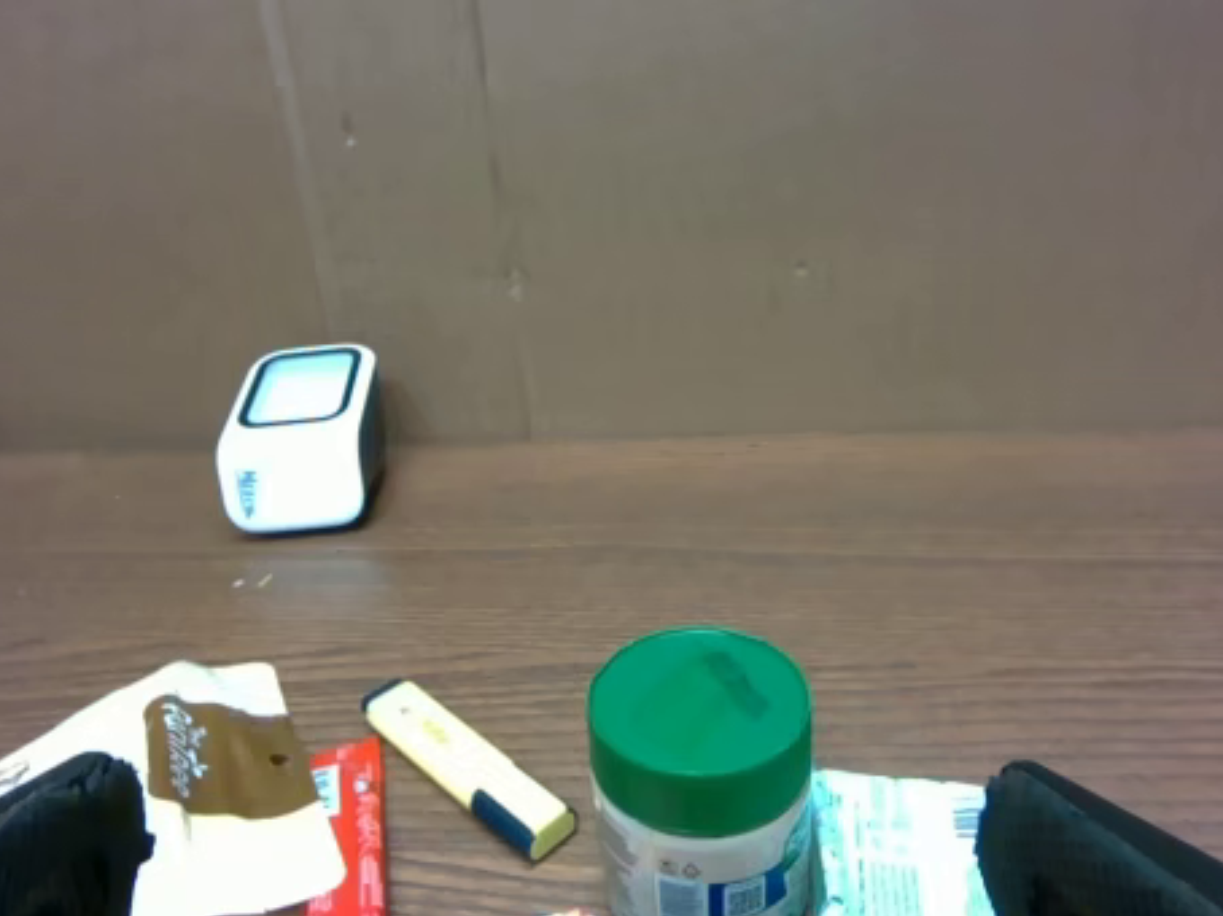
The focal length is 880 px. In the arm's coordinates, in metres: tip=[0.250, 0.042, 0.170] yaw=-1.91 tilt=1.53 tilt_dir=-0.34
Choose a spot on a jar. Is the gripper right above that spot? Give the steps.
Jar: pixel (701, 699)
Spot straight below the gripper: below the picture
Gap right in the picture ≈ 0.028 m
Gap up in the picture ≈ 0.128 m
Picture right, in the arm's axes = (cos(yaw), sin(yaw)) = (cos(-1.91), sin(-1.91)) = (-0.333, -0.943)
Picture up, in the arm's axes = (-sin(yaw), cos(yaw)) = (0.943, -0.333)
Move = gap right × picture right + gap up × picture up = 0.028 × (-0.333, -0.943) + 0.128 × (0.943, -0.333) = (0.111, -0.069) m
New position = tip + move = (0.250, 0.042) + (0.111, -0.069) = (0.361, -0.027) m
Distance to move = √(0.111² + (-0.069)²) = 0.131 m
Lined up (within 0.02 m)? 0.131 ≥ 0.02, so no
